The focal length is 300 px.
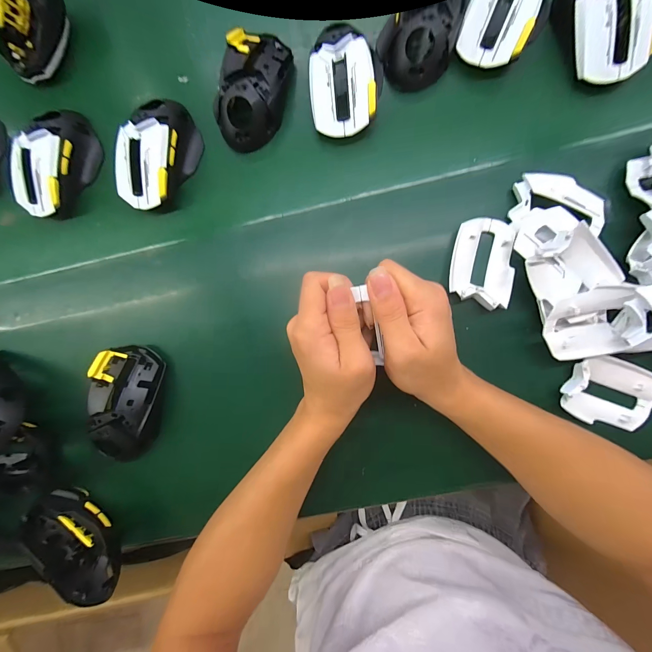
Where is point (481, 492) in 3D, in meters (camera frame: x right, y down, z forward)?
(0.194, 0.209, 0.379)

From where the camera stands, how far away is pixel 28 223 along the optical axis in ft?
1.084

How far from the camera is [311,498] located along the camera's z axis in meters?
0.280

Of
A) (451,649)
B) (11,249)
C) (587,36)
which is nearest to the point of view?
(451,649)

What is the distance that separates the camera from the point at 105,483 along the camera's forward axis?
0.325 meters

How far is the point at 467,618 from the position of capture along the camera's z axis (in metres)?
0.267

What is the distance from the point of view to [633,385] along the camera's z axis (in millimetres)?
272

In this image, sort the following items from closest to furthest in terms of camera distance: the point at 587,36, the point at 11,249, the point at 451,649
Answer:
the point at 451,649
the point at 587,36
the point at 11,249

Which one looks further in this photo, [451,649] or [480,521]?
[480,521]

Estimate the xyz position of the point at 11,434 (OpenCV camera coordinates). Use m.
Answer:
(-0.287, 0.099, 0.277)

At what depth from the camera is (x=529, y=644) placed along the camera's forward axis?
25.4 centimetres

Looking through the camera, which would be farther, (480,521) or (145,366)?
(480,521)

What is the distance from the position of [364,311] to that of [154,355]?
22.1cm

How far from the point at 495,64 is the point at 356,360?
320 mm

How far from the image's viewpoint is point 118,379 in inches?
11.54

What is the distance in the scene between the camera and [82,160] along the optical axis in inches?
12.72

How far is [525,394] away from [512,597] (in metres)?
0.196

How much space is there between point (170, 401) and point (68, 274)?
0.171 meters

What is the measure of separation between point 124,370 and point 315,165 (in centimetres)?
29.5

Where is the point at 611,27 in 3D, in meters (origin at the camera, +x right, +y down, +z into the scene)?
(0.252, -0.264, 0.268)

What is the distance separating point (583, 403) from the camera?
0.279m

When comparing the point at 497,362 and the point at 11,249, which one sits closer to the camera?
the point at 497,362

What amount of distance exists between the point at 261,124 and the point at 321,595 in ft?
1.681
